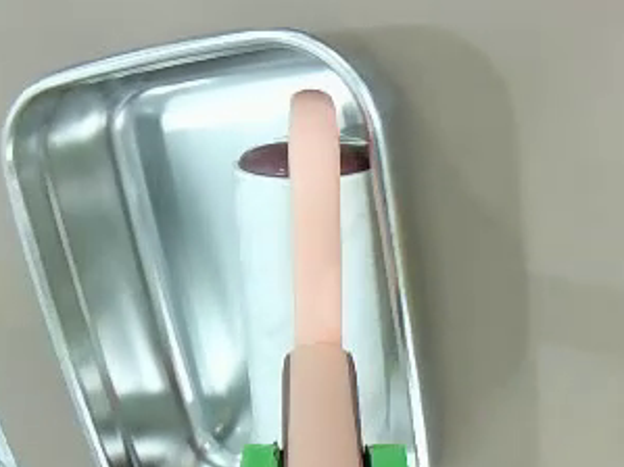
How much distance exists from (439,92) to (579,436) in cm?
13.3

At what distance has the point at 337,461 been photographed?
0.434 ft

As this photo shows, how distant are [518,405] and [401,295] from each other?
9.2cm

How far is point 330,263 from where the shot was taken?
16.2cm

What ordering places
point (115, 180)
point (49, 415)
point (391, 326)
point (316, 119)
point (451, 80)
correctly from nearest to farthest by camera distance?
1. point (316, 119)
2. point (391, 326)
3. point (451, 80)
4. point (115, 180)
5. point (49, 415)

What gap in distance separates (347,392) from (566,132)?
12.4 cm

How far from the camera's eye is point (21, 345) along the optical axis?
34.3 centimetres

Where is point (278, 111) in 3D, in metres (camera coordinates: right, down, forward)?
(-0.012, -0.042, 0.258)

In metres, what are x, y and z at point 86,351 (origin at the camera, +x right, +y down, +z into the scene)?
(-0.082, 0.041, 0.264)

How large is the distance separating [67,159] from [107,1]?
0.204 ft

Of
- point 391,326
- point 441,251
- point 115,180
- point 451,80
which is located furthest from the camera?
point 115,180

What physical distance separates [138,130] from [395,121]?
0.316 ft

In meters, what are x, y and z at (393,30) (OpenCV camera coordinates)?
(0.025, -0.065, 0.237)

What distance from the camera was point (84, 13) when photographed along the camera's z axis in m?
0.274

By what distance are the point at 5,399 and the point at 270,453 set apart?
0.872ft

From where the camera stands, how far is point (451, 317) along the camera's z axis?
0.858 ft

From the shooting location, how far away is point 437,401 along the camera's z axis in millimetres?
274

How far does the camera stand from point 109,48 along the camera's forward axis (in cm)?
27.5

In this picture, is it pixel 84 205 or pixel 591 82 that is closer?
pixel 591 82

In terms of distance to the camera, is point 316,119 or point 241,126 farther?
point 241,126

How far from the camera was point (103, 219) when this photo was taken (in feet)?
0.908

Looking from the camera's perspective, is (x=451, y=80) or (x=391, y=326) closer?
(x=391, y=326)

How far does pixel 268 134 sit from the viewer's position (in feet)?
0.861
